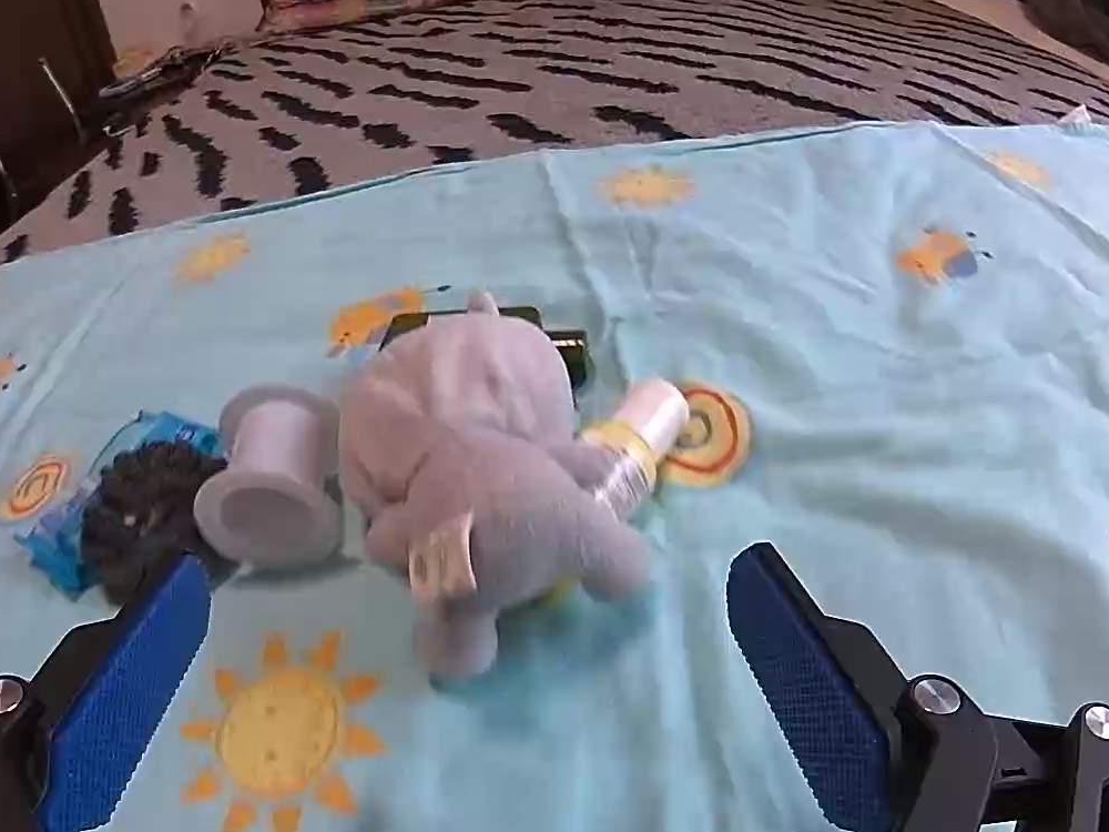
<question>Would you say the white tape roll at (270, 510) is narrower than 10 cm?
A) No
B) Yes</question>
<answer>B) Yes</answer>
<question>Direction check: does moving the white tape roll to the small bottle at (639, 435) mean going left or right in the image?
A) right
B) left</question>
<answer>A) right</answer>
